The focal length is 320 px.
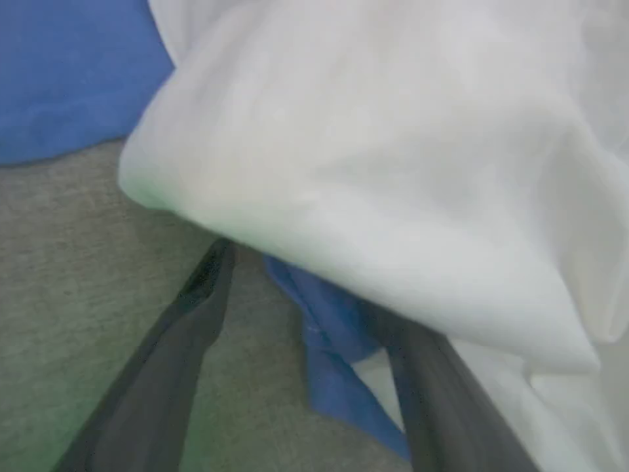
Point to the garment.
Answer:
[388,163]

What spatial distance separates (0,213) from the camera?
2.90 inches

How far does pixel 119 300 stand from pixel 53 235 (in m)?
0.025

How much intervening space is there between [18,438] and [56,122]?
3.26 inches

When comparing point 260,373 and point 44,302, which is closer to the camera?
point 44,302

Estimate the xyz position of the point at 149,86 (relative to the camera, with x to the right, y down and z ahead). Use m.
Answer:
(-0.051, -0.047, 0.094)

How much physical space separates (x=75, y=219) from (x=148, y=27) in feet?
0.221

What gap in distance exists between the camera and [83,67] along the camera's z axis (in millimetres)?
87

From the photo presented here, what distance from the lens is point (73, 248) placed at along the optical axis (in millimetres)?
79

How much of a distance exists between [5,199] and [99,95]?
1.54 inches

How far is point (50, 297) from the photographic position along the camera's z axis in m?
0.076

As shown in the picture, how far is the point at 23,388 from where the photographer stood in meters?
0.071

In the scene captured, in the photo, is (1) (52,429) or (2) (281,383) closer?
(1) (52,429)

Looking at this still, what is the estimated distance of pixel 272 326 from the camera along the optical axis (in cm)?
9.9

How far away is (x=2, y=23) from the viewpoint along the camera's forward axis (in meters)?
0.080

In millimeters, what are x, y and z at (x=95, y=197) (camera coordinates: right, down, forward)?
(-61, -11, 83)

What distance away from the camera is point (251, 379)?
0.096 meters
